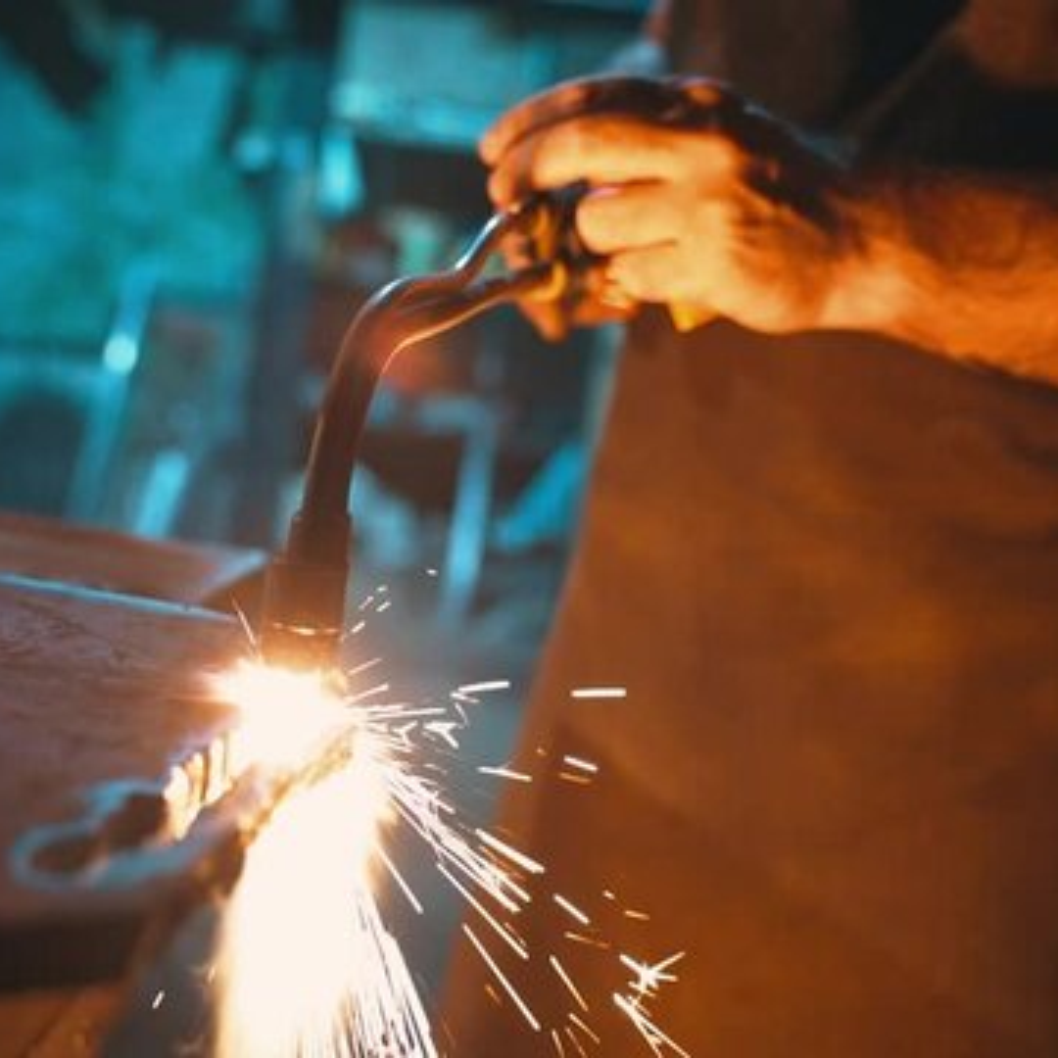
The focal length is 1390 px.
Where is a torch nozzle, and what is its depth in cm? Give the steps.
Pixel: (354, 389)
Edges: (260, 642), (542, 195)
Span in pixels = √((542 − 260)² + (642 − 195)²) = 529 px
True span ≈ 19.9 cm
Distance = focal length × true span / span in pixels = 1390 × 19.9 / 529 = 52.3 cm
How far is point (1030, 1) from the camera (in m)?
0.660
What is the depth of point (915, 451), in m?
0.671
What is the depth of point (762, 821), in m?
0.683
